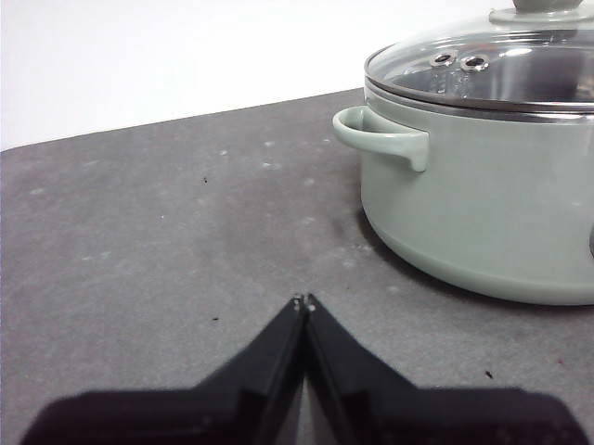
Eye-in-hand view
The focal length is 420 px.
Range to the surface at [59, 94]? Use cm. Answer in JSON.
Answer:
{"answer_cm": 69.4}
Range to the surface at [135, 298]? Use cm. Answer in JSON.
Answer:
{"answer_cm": 33.8}
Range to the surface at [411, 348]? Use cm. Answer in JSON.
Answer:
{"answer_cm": 26.9}
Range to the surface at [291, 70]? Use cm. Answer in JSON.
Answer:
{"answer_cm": 77.5}
